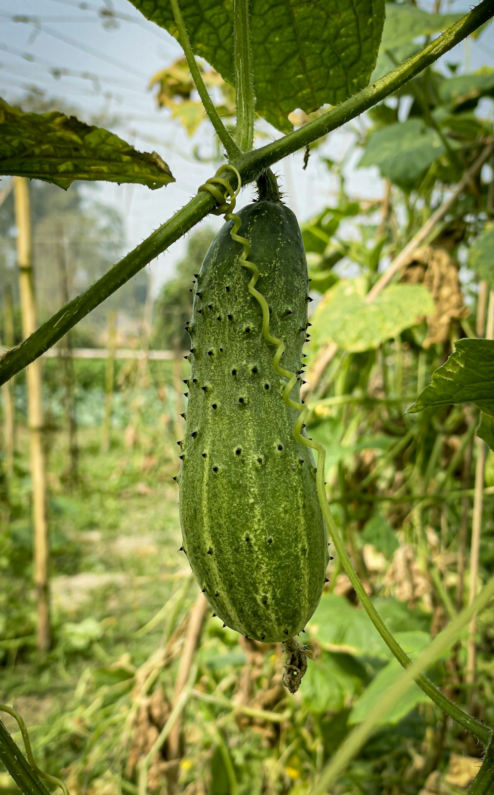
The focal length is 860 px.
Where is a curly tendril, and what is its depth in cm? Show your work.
Pixel: (261, 300)
Endpoints: (218, 169), (325, 503)
Size in the image = √((325 - 218)² + (503 - 169)²) = 351 px
Actual size ≈ 13.3 cm
Distance from the camera = focal length · actual size / size in the image = 860 · 13.3 / 351 = 32.6 cm
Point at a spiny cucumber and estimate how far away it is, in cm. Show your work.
Pixel: (251, 436)
Endpoints: (244, 207), (254, 637)
Size in the image = √((254 - 244)² + (637 - 207)²) = 430 px
Actual size ≈ 16.8 cm
Distance from the camera = focal length · actual size / size in the image = 860 · 16.8 / 430 = 33.6 cm
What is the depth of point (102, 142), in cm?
30.9
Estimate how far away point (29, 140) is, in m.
0.31
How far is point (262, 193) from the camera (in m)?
0.36
